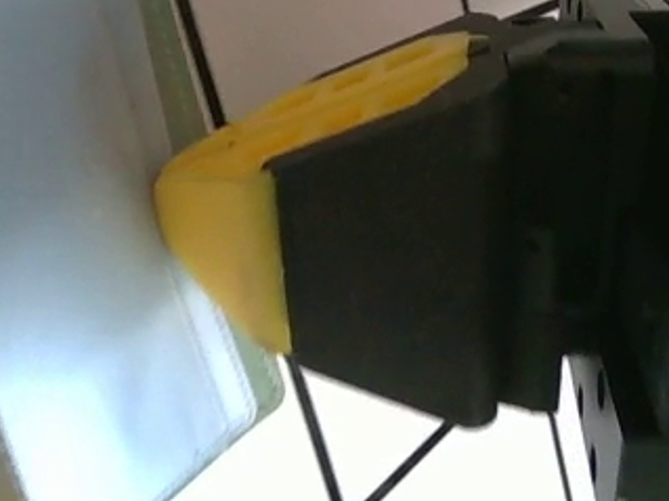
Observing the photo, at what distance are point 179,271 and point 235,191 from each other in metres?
0.043

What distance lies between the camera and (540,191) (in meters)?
0.123

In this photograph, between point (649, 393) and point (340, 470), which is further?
point (340, 470)

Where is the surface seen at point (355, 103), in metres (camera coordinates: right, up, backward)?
(0.004, 0.024, -0.137)

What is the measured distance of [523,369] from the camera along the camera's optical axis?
13.6cm

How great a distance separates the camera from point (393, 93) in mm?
133

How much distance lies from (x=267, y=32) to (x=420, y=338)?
86mm

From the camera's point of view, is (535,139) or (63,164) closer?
(535,139)

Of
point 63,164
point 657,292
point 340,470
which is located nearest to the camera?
point 657,292

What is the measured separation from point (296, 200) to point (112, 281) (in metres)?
0.048

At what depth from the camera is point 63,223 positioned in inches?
5.83

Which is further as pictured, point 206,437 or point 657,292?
point 206,437

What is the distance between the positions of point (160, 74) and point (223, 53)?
0.017 meters

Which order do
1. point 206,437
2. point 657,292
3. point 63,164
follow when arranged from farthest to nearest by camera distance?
point 206,437, point 63,164, point 657,292

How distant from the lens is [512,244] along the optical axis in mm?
126

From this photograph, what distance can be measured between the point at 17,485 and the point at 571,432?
0.666 feet

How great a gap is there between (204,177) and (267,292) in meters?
0.022

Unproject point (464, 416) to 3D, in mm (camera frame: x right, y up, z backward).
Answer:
(22, -27, -137)

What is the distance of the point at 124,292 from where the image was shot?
15.7cm

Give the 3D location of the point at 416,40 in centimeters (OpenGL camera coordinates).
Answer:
(1.5, 3.9, -15.4)

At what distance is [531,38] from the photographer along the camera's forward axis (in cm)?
12.9

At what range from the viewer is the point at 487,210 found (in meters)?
0.121

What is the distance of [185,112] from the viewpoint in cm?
16.8
